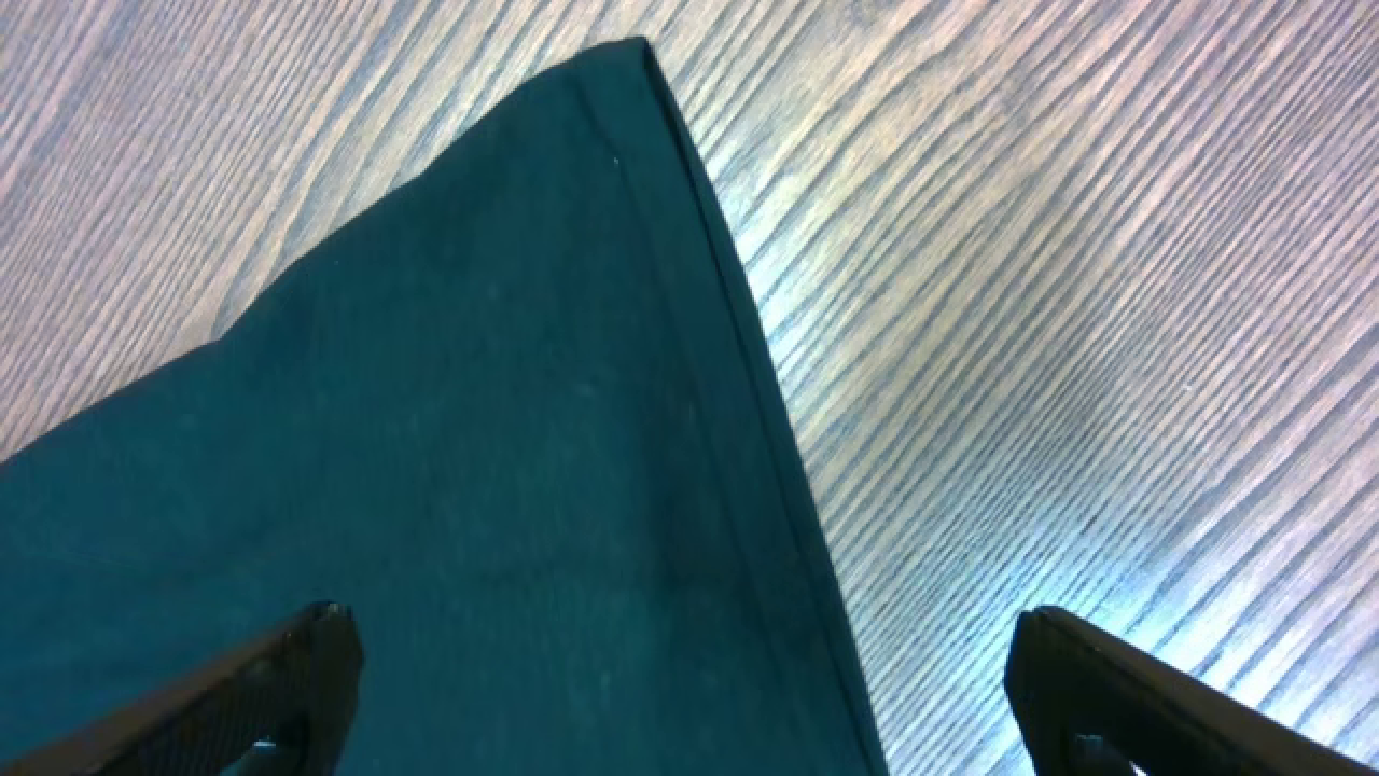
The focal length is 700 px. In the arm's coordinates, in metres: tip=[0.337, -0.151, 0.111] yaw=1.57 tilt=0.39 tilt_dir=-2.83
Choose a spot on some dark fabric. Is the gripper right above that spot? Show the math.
Dark fabric: pixel (466, 449)
Where the gripper would land: (732, 478)
Error right in the picture ~ -0.084 m
Error up in the picture ~ 0.007 m
Picture right, in the arm's axes = (cos(yaw), sin(yaw)) = (cos(1.57), sin(1.57)) = (0.001, 1.000)
Picture up, in the arm's axes = (-sin(yaw), cos(yaw)) = (-1.000, 0.001)
Move = error right * picture right + error up * picture up = -0.084 * (0.001, 1.000) + 0.007 * (-1.000, 0.001) = (-0.007, -0.084) m
Target = tip + move = (0.337, -0.151) + (-0.007, -0.084) = (0.330, -0.235) m
Distance to move = sqrt((-0.007)**2 + (-0.084)**2) = 0.084 m
Lined up (within 0.02 m)? 0.084 >= 0.02, so no
